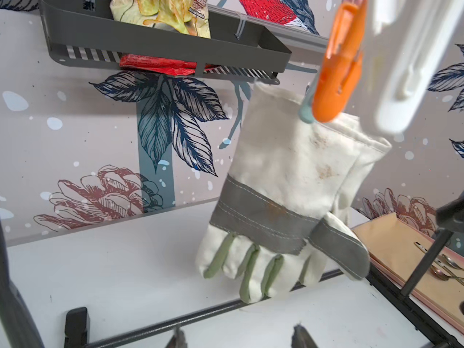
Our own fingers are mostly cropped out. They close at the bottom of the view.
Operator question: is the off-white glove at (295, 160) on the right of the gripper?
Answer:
yes
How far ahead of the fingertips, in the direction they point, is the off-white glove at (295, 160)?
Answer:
16.6cm
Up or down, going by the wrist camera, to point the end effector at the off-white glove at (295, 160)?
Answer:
up
